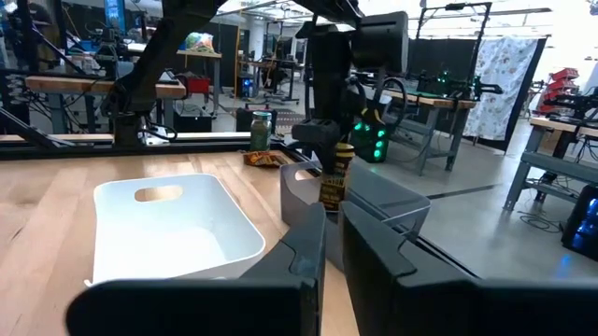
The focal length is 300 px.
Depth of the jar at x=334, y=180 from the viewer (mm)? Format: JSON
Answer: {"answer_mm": 493}
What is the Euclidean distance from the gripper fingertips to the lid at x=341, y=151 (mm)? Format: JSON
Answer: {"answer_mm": 379}
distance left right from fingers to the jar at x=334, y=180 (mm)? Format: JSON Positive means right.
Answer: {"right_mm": 48}
